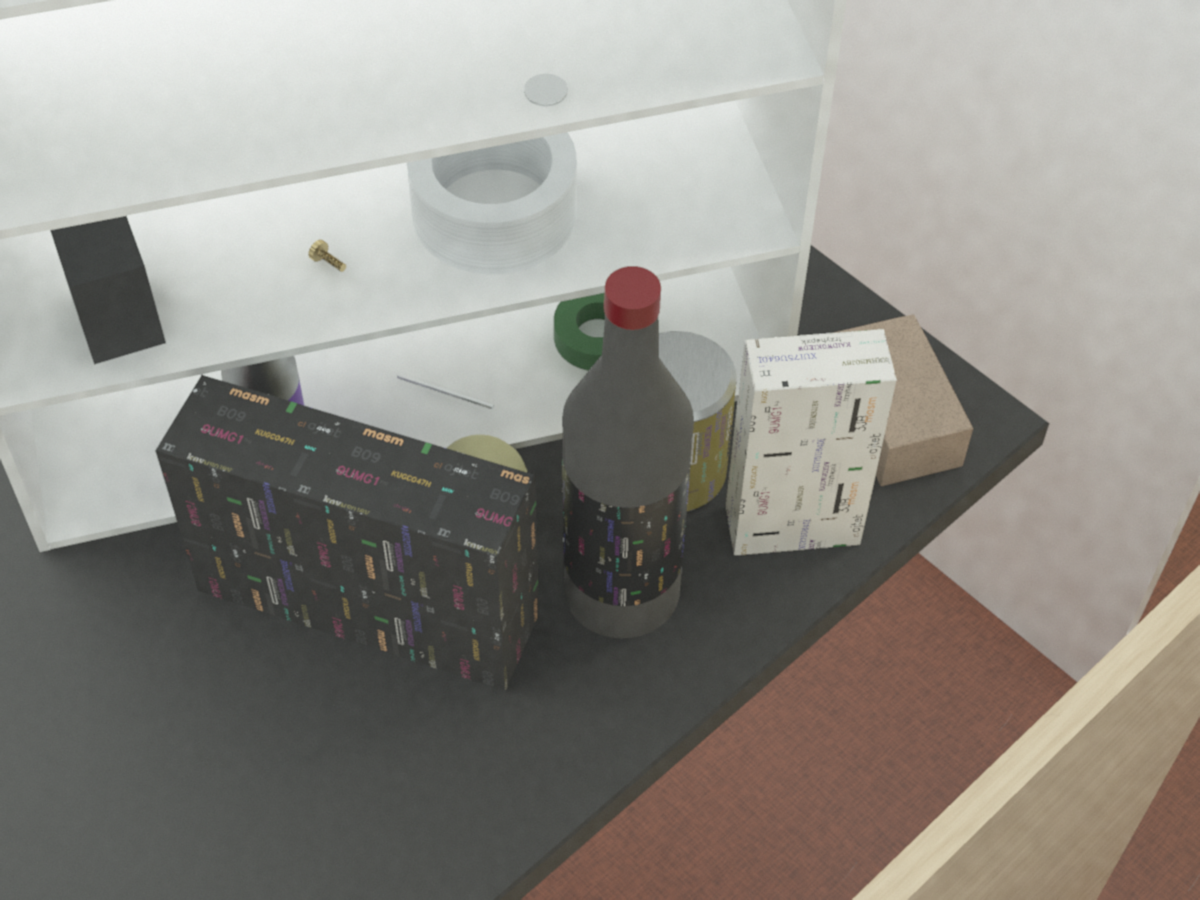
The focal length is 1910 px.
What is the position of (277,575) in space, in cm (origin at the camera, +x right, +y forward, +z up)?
(-20.1, 118.8, -7.8)

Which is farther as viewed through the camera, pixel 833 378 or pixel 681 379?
pixel 681 379

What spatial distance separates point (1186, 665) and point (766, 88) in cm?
45.7

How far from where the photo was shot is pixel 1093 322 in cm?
174.9

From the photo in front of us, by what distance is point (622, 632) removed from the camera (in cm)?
122.1

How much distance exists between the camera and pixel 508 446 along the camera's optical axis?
1.250m

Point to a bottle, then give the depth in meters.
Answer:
[626, 471], 1.076 meters

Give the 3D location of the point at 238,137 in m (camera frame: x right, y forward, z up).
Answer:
(-0.202, 1.068, 0.175)

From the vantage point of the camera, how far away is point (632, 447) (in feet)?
3.505

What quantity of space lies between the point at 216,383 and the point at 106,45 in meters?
0.207

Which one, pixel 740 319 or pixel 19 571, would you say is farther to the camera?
pixel 740 319

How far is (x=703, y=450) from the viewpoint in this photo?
1228 millimetres

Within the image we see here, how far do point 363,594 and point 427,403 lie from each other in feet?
0.662

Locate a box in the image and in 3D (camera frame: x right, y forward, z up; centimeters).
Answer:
(355, 529), at (-14.2, 110.8, -4.6)

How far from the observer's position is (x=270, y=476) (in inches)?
43.54

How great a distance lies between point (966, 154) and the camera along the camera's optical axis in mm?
1749

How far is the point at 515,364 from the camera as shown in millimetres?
1349

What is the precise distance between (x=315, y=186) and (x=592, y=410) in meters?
0.297
